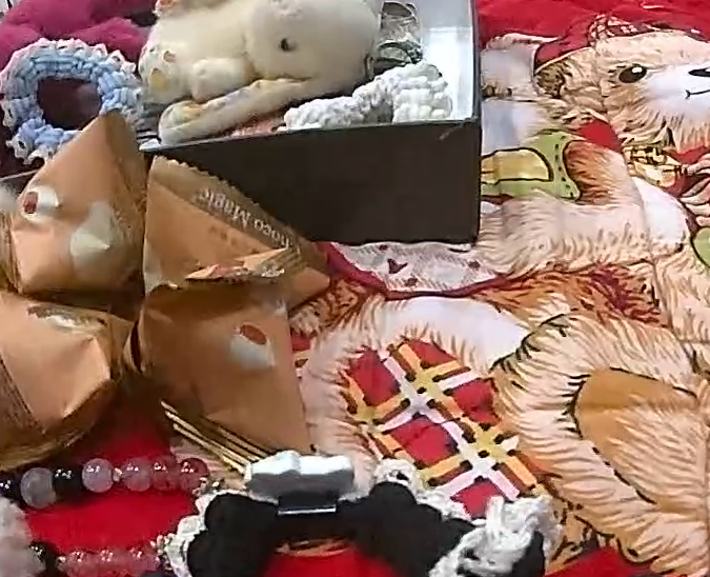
A string stretched from the black box seen at (346, 137) to the cream plush rabbit seen at (262, 42) would measure 10.4 cm.
distance from the spot at (302, 163) to the spot at (513, 386) is roughly 8.6 cm
Of the black box seen at (346, 137) and the cream plush rabbit seen at (262, 42), the camera is farther from the cream plush rabbit.
